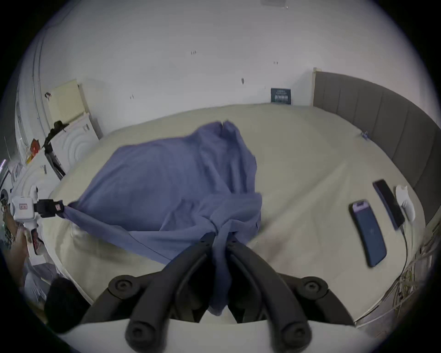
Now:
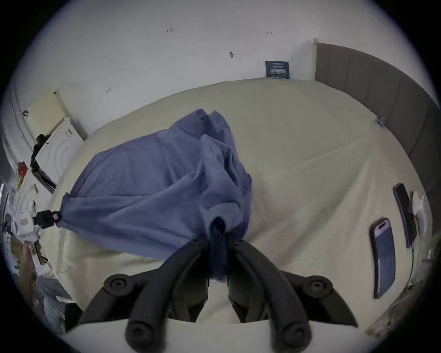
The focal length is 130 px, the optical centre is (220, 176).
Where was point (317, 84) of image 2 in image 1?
[314, 108]
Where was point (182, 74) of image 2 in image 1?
[199, 93]
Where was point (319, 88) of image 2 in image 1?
[315, 112]
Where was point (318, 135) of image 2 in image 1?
[305, 144]
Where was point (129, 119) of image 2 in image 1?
[149, 126]
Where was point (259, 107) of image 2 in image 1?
[263, 125]
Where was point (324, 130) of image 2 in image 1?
[311, 141]
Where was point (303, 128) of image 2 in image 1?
[294, 140]
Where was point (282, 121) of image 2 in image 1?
[279, 135]
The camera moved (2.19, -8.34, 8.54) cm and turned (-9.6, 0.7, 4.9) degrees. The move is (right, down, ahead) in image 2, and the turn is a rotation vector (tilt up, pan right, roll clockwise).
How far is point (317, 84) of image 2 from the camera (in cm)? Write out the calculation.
In image 1: (314, 108)
Lens distortion: too large to triangulate
Depth ≈ 49.4 cm
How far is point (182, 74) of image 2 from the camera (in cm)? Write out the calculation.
In image 1: (199, 93)
Lens distortion: too large to triangulate
Depth ≈ 67.8 cm
